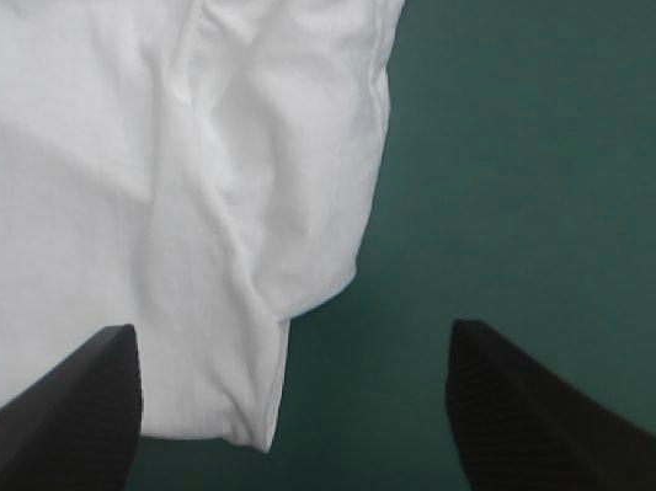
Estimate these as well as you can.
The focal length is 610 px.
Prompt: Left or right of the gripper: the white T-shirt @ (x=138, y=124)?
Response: Left

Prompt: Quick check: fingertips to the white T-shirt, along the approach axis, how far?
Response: 17.9 cm

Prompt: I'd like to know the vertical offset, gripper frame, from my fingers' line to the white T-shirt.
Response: Up: 0.8 cm

